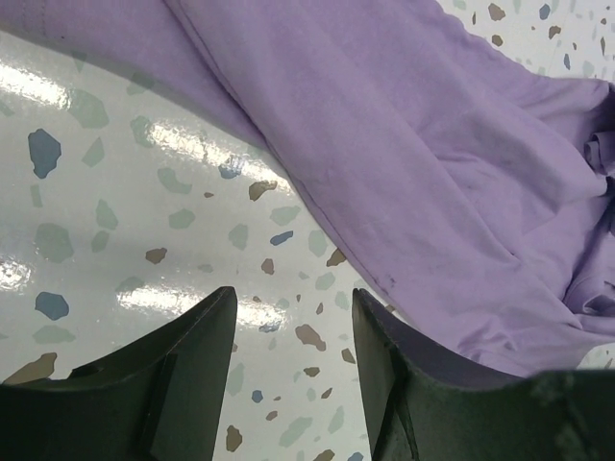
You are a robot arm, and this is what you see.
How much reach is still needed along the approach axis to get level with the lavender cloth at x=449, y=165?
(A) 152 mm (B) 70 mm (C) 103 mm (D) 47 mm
A

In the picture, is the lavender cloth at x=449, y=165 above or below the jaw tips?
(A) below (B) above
B

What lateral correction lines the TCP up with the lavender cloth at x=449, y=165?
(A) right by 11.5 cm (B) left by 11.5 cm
A

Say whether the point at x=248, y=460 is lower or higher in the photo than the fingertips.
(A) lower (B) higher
A

